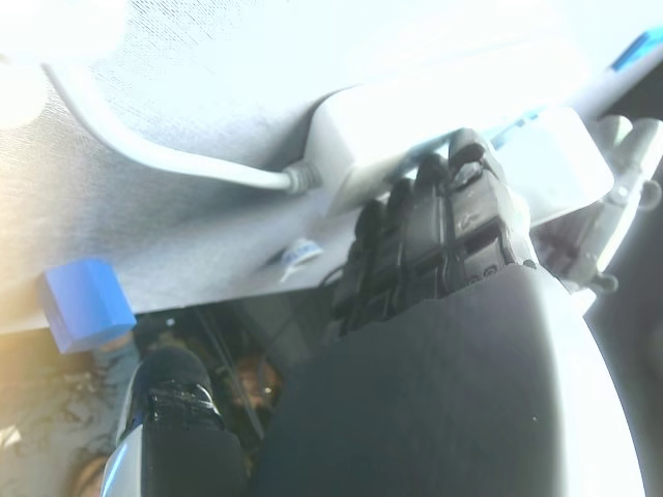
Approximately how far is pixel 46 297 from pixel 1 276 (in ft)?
0.069

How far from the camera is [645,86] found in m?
0.510

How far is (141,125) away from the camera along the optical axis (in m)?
0.106

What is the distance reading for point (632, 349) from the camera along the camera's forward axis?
0.647 meters

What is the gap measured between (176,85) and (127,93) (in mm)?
13

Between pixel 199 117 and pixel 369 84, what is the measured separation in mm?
72

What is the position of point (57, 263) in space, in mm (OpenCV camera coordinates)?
(-135, 0, 153)

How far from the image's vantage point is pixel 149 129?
109 mm

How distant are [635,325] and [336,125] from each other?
764 millimetres

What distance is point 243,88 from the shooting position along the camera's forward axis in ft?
0.375

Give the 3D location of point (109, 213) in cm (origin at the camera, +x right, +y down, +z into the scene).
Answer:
(-10.1, -2.1, 14.0)

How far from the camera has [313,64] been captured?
121mm

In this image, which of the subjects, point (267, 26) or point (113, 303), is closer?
point (267, 26)

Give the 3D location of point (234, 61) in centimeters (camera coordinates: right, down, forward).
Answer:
(-3.6, -6.1, 10.3)

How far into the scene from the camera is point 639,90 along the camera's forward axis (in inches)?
20.58

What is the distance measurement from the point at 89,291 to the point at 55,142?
0.086m

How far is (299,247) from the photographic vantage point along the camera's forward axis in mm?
322

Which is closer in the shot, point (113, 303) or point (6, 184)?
point (6, 184)

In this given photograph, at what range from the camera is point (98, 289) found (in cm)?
15.9

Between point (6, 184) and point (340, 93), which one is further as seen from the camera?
point (340, 93)
